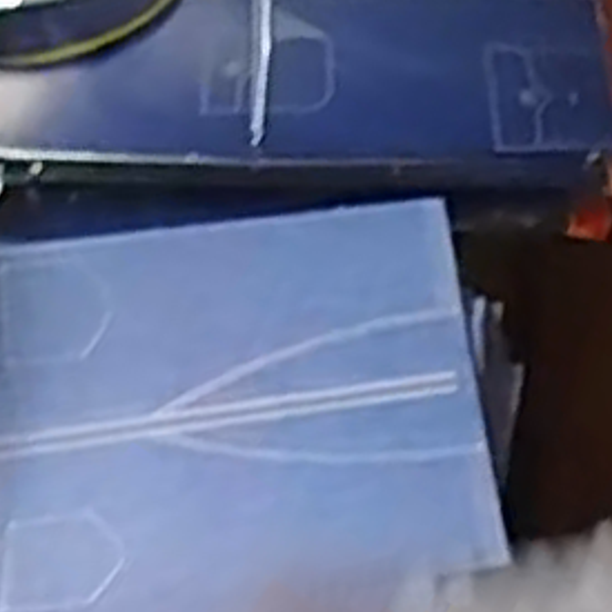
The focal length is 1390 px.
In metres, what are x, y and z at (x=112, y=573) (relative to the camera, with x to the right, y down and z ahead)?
(-0.087, 0.121, 0.654)

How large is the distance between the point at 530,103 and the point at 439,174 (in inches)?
2.76

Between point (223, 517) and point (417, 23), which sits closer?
point (223, 517)

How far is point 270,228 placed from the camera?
2.376 ft

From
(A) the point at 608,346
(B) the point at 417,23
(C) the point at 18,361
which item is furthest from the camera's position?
(A) the point at 608,346

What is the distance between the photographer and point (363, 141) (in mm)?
744

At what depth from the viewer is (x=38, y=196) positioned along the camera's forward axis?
29.47 inches

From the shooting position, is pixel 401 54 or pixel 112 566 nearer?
pixel 112 566

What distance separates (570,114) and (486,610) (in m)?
0.507

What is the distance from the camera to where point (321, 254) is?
72.2cm

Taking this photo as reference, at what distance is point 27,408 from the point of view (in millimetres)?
713

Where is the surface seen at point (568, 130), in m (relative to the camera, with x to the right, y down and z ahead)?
(0.142, -0.095, 0.745)

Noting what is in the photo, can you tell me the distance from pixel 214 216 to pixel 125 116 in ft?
0.250

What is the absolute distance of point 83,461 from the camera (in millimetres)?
698

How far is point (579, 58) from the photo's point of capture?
0.778m

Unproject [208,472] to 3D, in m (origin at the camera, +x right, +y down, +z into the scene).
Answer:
(-0.046, 0.080, 0.685)

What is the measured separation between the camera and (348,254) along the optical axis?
0.722 m

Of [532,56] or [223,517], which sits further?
[532,56]

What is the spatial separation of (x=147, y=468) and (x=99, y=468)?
0.024 meters

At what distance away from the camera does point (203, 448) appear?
692 millimetres

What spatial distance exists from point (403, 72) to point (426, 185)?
76mm

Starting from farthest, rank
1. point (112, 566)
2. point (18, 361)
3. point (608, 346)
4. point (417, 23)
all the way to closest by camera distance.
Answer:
point (608, 346) > point (417, 23) > point (18, 361) > point (112, 566)

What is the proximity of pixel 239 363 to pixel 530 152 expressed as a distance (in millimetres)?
190
